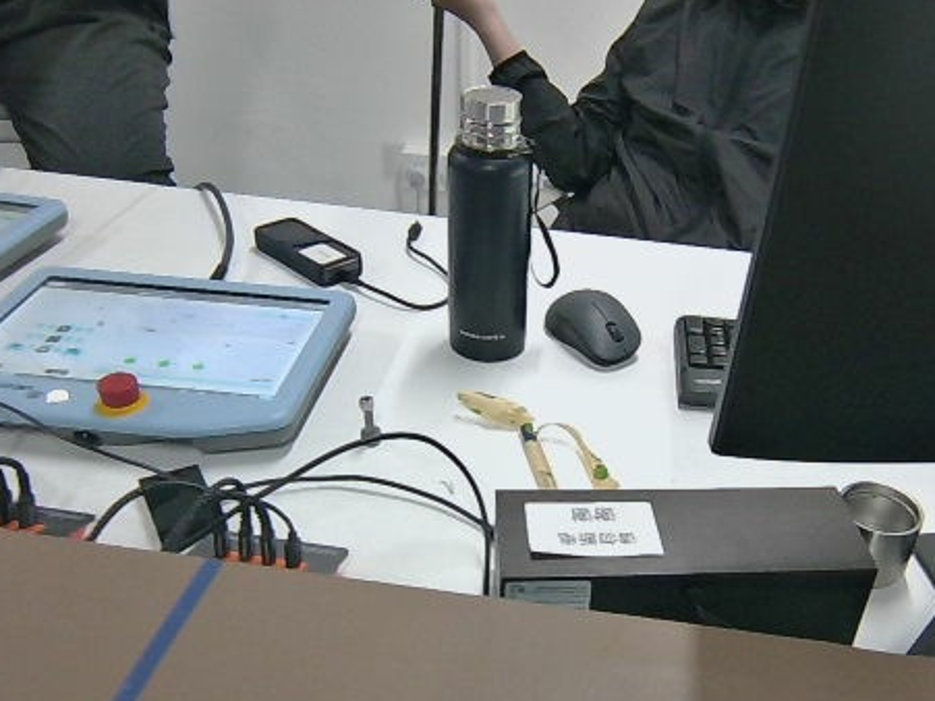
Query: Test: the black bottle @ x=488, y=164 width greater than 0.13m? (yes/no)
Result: No.
